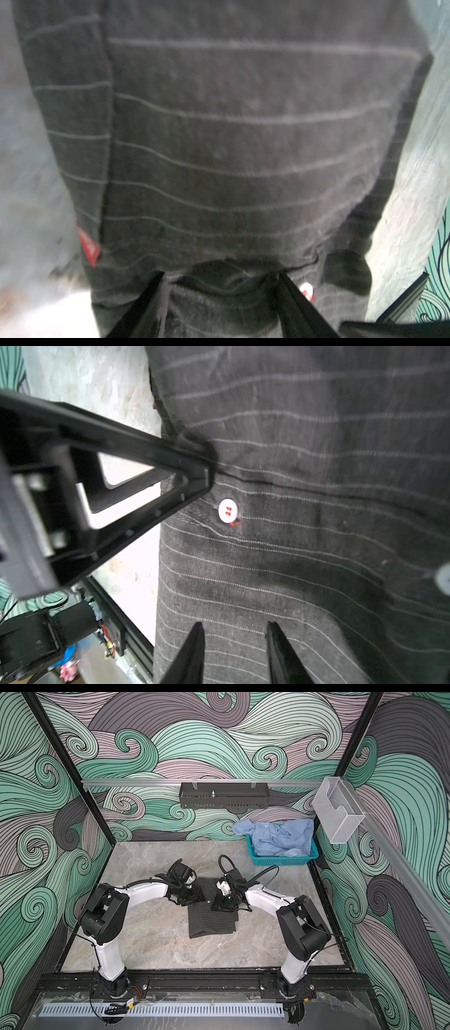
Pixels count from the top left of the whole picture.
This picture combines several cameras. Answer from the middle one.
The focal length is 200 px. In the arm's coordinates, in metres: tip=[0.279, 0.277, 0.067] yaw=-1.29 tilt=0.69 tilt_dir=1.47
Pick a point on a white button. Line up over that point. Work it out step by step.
White button: pixel (227, 510)
Where the gripper would land: (260, 601)
Error right in the image ≈ -0.022 m
Error up in the image ≈ 0.049 m
Image right, in the arm's axes = (cos(yaw), sin(yaw)) = (cos(-1.29), sin(-1.29)) = (0.277, -0.961)
Image up, in the arm's axes = (-sin(yaw), cos(yaw)) = (0.961, 0.277)
Move = error right × image right + error up × image up = -0.022 × (0.277, -0.961) + 0.049 × (0.961, 0.277) = (0.041, 0.035) m
New position = tip + move = (0.279, 0.277) + (0.041, 0.035) = (0.320, 0.312) m
Distance to move = √(0.041² + 0.035²) = 0.054 m
Lined up to begin with (within 0.02 m)? 0.054 ≥ 0.02, so no
